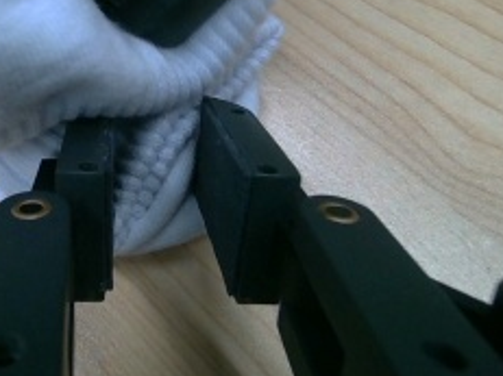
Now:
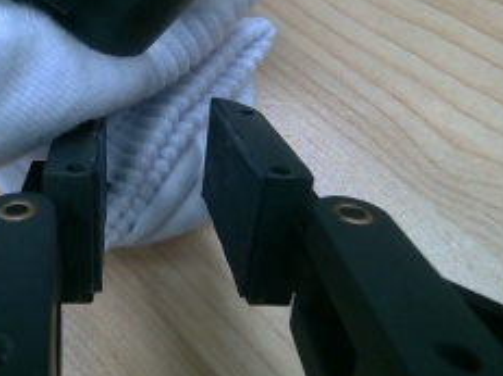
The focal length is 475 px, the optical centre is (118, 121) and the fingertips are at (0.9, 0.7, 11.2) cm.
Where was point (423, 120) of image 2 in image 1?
[437, 109]
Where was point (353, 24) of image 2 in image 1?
[361, 5]
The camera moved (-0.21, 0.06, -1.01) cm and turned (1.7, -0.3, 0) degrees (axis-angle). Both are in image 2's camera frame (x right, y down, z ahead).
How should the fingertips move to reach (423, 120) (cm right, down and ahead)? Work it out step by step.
Same point in image 1: (437, 109)
Lens distortion: small
With the camera's turn undone = (437, 109) rotated by (-1.7, 0.3, 0) degrees = (441, 123)
Disparity in x = 441 − 423 = 18 px
Pixels from centre = 441 − 118 = 323 px
Depth = (focal length × move right − pixels from centre × move ahead) / disparity = (475 × (-0.21) − 323 × (-1.01)) / 18 = (-99.75 − (-326.23)) / 18 = 226.48 / 18 = 12.6 cm
Right of the camera = (x − centre x) × depth / focal length = (423 − 118) × 12.6 / 475 = 8.1 cm
Down from the camera = (y − centre y) × depth / focal length = (120 − 121) × 12.6 / 475 = 0.0 cm
From the fingertips = (right, down, depth) − fingertips = (8.1, 0.0, 12.6) − (0.9, 0.7, 11.2) = (7.2, -0.7, 1.4) cm
Between the fingers? no
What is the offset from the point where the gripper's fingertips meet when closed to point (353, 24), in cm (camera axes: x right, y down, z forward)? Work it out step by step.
Same point in image 1: (361, 5)
Lens distortion: small
With the camera's turn undone = (361, 5) rotated by (-1.7, 0.3, 0) degrees = (362, 20)
Disparity in x = 362 − 353 = 9 px, too small to triangulate
Estimated depth ≈ 14.5 cm
Right of the camera = (x − centre x) × depth / focal length = (353 − 118) × 14.5 / 475 = 7.2 cm
Down from the camera = (y − centre y) × depth / focal length = (24 − 121) × 14.5 / 475 = -3.0 cm
From the fingertips = (right, down, depth) − fingertips = (7.2, -3.0, 14.5) − (0.9, 0.7, 11.2) = (6.3, -3.7, 3.3) cm
Between the fingers? no
